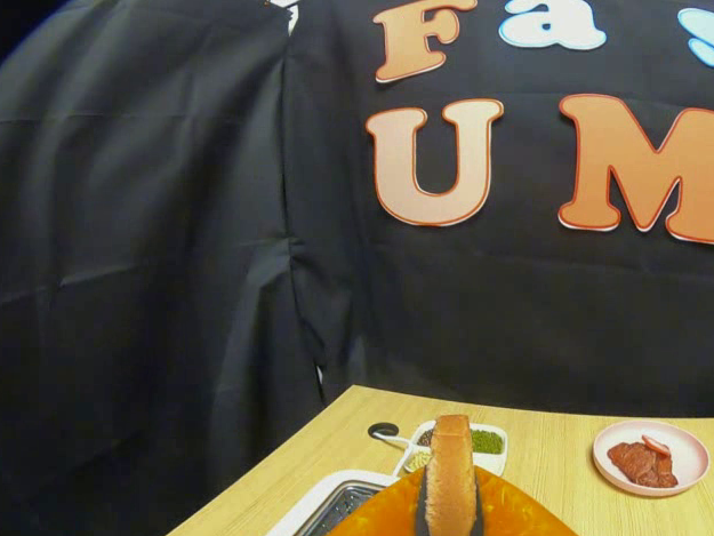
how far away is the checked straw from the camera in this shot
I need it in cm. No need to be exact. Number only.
Not in this picture
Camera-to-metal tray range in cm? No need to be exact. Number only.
24
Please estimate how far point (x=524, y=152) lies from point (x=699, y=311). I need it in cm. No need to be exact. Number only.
50
